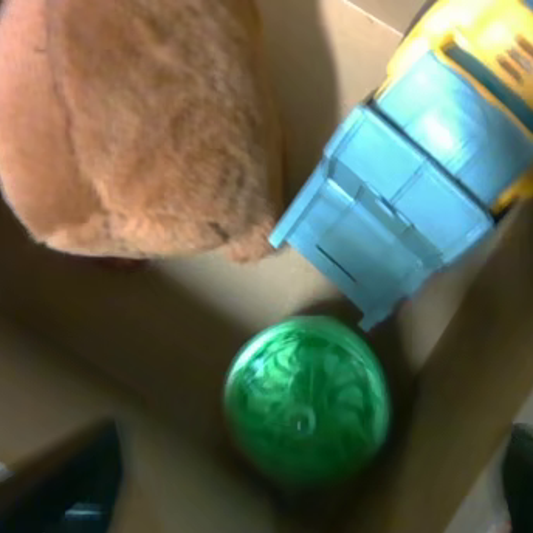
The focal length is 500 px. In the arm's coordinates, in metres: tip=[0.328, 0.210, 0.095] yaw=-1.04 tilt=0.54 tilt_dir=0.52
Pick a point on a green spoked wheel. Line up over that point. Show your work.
Green spoked wheel: at (307, 411)
Going straight down, the gripper lands at: (307, 411)
Gap right in the picture ≈ 0.000 m
Gap up in the picture ≈ 0.000 m
Picture right, in the arm's axes = (cos(yaw), sin(yaw)) = (cos(-1.04), sin(-1.04)) = (0.506, -0.862)
Picture up, in the arm's axes = (-sin(yaw), cos(yaw)) = (0.862, 0.506)
Move = gap right · picture right + gap up · picture up = 0.000 · (0.506, -0.862) + 0.000 · (0.862, 0.506) = (0.000, 0.000) m
New position = tip + move = (0.328, 0.210) + (0.000, 0.000) = (0.328, 0.210) m
Distance to move = √(0.000² + 0.000²) = 0.000 m
Lined up to begin with (within 0.02 m)? 0.000 < 0.02, so yes
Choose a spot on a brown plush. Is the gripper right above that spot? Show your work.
Brown plush: at (132, 121)
Going straight down, the gripper lands at: (307, 411)
Gap right in the picture ≈ -0.045 m
Gap up in the picture ≈ 0.076 m
Picture right, in the arm's axes = (cos(yaw), sin(yaw)) = (cos(-1.04), sin(-1.04)) = (0.506, -0.862)
Picture up, in the arm's axes = (-sin(yaw), cos(yaw)) = (0.862, 0.506)
Move = gap right · picture right + gap up · picture up = -0.045 · (0.506, -0.862) + 0.076 · (0.862, 0.506) = (0.043, 0.077) m
New position = tip + move = (0.328, 0.210) + (0.043, 0.077) = (0.371, 0.287) m
Distance to move = √(0.043² + 0.077²) = 0.088 m
Lined up (within 0.02 m)? 0.088 ≥ 0.02, so no
